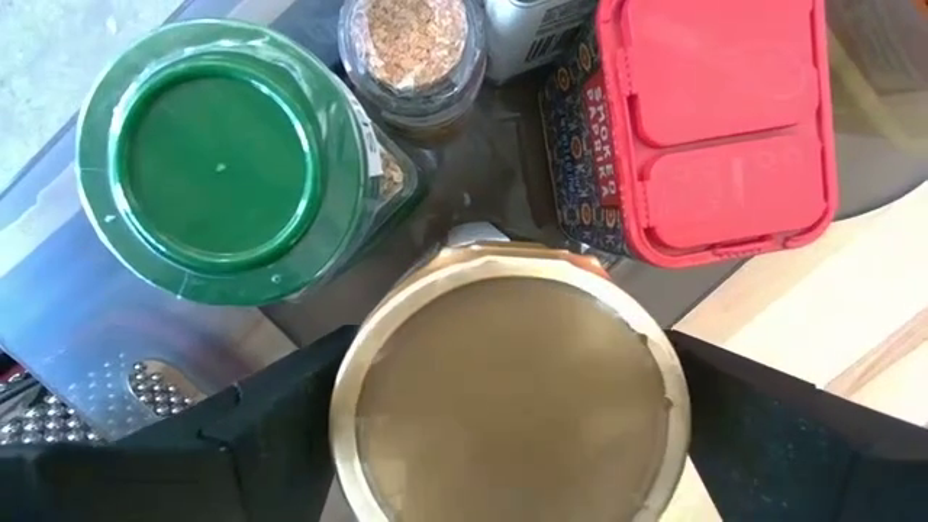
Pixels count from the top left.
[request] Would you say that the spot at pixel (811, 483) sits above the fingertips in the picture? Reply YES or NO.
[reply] NO
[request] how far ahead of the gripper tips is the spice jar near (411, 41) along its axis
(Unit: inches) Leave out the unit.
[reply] 1.0
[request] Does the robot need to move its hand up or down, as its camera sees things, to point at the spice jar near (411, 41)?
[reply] up
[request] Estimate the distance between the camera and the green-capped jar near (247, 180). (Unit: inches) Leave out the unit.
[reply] 2.9
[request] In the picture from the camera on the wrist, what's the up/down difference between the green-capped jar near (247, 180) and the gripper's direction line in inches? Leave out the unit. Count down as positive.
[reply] -1.7
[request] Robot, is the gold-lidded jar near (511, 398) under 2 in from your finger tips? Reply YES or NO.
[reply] YES
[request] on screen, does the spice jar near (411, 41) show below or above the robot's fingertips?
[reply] above
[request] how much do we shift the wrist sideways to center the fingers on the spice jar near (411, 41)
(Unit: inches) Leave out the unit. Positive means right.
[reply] -0.9
